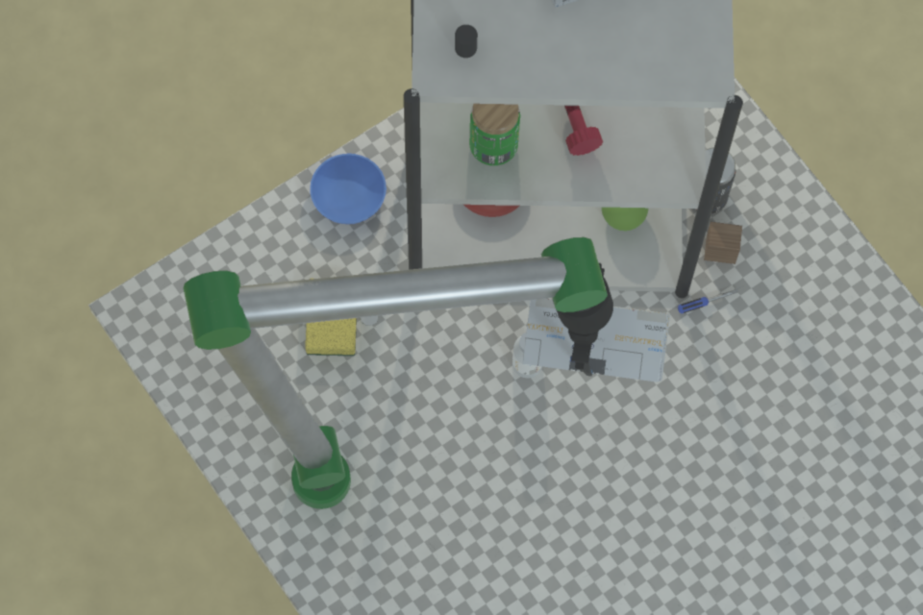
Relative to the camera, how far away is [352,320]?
3.40m

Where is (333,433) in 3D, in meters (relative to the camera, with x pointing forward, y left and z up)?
(3.224, 0.178, -0.175)

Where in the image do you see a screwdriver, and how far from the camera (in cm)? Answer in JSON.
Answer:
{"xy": [702, 302], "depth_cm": 342.7}

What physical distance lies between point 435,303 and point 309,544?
73.1 centimetres

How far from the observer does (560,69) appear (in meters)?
2.85

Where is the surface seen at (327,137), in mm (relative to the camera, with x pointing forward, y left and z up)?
(4390, 253, 320)

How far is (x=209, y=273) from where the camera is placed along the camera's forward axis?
260.0 centimetres

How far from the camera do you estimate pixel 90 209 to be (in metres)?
4.33

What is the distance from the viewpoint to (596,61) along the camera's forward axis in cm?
285.1

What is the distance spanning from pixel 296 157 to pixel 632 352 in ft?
4.97

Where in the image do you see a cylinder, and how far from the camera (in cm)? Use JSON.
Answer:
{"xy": [465, 40], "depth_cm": 281.9}

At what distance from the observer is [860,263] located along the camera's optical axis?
11.374 ft

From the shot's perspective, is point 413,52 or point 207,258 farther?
point 207,258

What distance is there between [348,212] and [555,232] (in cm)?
31.1

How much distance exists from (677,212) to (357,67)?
1144mm

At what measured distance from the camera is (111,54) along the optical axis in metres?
4.45

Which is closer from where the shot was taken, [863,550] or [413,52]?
[413,52]

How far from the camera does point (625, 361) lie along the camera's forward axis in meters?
3.00
